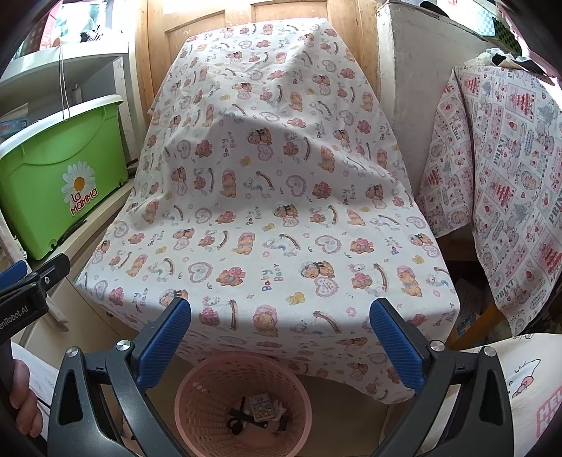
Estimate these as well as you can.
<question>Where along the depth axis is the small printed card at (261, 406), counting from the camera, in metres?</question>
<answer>Maybe 0.427m.</answer>
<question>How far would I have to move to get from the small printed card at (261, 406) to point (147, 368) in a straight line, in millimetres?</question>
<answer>I'd say 536mm.</answer>
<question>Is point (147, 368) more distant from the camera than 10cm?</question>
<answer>no</answer>
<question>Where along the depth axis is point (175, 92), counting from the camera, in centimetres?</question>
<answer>Around 38.4cm.</answer>
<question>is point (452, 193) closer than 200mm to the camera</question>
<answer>no</answer>
